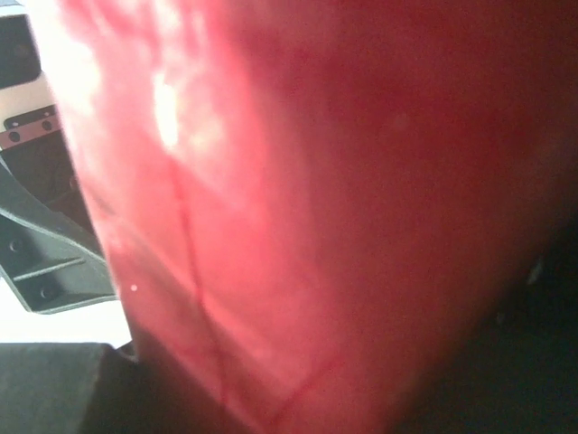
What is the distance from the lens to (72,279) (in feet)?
0.630

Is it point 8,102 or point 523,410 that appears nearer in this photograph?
point 523,410

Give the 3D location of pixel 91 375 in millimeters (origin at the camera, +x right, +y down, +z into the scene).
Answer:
(-21, 17, 40)

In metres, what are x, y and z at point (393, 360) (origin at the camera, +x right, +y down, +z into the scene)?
(0.011, 0.015, 0.042)

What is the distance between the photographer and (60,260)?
187mm

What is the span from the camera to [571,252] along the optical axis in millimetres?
59

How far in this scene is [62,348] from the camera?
0.117 ft

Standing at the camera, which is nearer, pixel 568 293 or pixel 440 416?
pixel 440 416

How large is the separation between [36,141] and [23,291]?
8.9 cm

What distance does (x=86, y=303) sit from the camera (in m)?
0.190

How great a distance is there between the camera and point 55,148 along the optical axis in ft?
0.750

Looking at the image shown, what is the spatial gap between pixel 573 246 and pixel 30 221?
0.196 m

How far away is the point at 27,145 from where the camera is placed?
21.5 cm

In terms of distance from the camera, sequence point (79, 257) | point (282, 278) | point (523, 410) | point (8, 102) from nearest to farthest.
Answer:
point (523, 410), point (282, 278), point (79, 257), point (8, 102)

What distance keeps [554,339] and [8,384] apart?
4.6 centimetres

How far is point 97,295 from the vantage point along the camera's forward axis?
0.189m

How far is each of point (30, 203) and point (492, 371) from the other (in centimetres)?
20.1
